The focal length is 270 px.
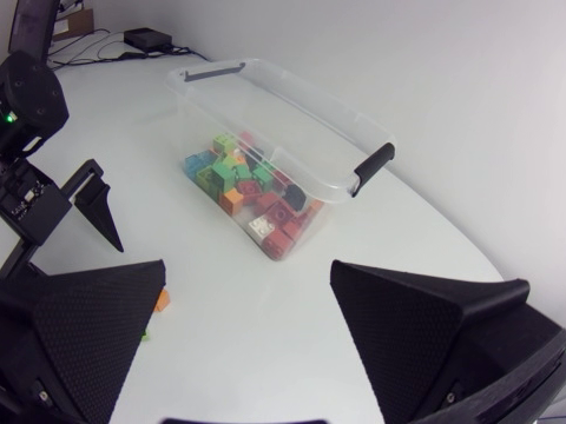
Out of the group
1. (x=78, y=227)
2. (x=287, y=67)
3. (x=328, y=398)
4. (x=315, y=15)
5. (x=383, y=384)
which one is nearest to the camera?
(x=383, y=384)

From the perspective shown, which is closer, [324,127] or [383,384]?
[383,384]

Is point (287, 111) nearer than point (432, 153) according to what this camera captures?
Yes

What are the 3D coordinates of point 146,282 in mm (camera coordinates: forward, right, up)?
(82, -46, -25)

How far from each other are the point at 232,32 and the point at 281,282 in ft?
2.508

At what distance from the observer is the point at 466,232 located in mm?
556

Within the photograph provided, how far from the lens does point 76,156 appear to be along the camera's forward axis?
0.386 meters

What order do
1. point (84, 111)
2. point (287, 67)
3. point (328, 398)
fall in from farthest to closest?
point (287, 67)
point (84, 111)
point (328, 398)

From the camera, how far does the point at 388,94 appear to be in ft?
1.765

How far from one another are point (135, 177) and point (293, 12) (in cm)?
56.6

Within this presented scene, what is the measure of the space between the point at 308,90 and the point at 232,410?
0.441 m

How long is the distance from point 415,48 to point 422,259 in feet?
1.401

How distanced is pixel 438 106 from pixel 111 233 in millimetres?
621

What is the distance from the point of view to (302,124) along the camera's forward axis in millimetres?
411

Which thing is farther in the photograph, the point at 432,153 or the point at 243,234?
the point at 432,153

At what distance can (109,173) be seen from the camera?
0.385m

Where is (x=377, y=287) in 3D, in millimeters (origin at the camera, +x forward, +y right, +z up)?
(72, 28, -22)

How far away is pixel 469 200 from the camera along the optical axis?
51.9 centimetres

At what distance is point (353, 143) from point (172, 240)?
28.9cm

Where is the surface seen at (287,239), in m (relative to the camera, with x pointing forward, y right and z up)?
(0.324, 0.005, -0.033)

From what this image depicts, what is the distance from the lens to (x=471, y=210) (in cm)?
52.6

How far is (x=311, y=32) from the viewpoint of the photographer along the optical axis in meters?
0.564

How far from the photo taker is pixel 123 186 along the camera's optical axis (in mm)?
377
